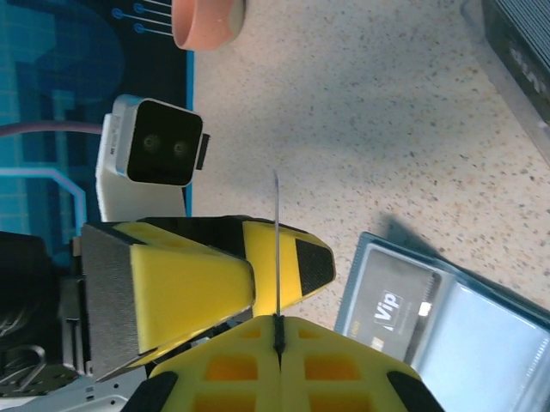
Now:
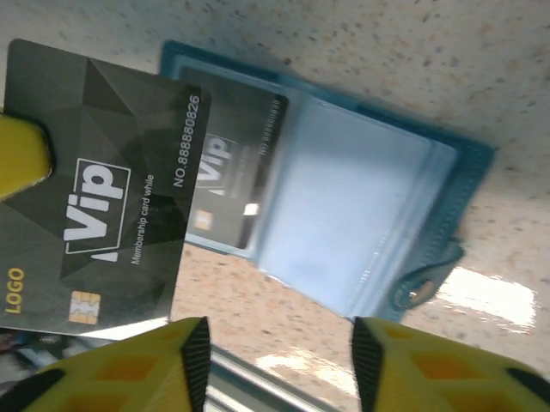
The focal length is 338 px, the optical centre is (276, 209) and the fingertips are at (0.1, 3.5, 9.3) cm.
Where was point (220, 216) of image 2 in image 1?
[389, 344]
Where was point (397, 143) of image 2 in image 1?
[521, 332]
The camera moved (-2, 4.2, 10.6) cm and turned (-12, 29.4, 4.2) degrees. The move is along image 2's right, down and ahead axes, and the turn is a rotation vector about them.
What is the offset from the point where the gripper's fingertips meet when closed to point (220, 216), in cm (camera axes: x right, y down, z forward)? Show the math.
Same point in image 1: (389, 344)
Lens distortion: small
With the camera's turn undone = (389, 344) rotated by (12, -29.4, -4.2) degrees = (215, 261)
Disparity in y = 261 - 216 = 45 px
Pixels from centre = 261 - 209 = 52 px
Depth = (focal length * move down - pixels from centre * move ahead) / disparity = (338 * 4.2 - 52 * 10.6) / 45 = (1419.6 - 551.2) / 45 = 868.4 / 45 = 19.3 cm
Right of the camera = (x - centre x) * depth / focal length = (220 - 276) * 19.3 / 338 = -3.2 cm
Down from the camera = (y - centre y) * depth / focal length = (216 - 209) * 19.3 / 338 = 0.4 cm
Offset = (right, down, depth) - fingertips = (-3.2, 0.4, 19.3) - (0.1, 3.5, 9.3) = (-3.3, -3.1, 10.0) cm
Would the fingertips close on that exact spot? no
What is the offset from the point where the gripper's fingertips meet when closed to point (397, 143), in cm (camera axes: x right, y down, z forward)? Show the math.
Same point in image 1: (521, 332)
Lens distortion: small
With the camera's turn undone = (521, 332) rotated by (12, -29.4, -4.2) degrees = (314, 232)
Disparity in y = 232 - 143 = 89 px
Pixels from centre = 232 - 209 = 23 px
Depth = (focal length * move down - pixels from centre * move ahead) / disparity = (338 * 4.2 - 23 * 10.6) / 89 = (1419.6 - 243.8) / 89 = 1175.8 / 89 = 13.2 cm
Right of the camera = (x - centre x) * depth / focal length = (397 - 276) * 13.2 / 338 = 4.7 cm
Down from the camera = (y - centre y) * depth / focal length = (143 - 209) * 13.2 / 338 = -2.6 cm
Offset = (right, down, depth) - fingertips = (4.7, -2.6, 13.2) - (0.1, 3.5, 9.3) = (4.6, -6.1, 3.9) cm
Would the fingertips close on that exact spot? no
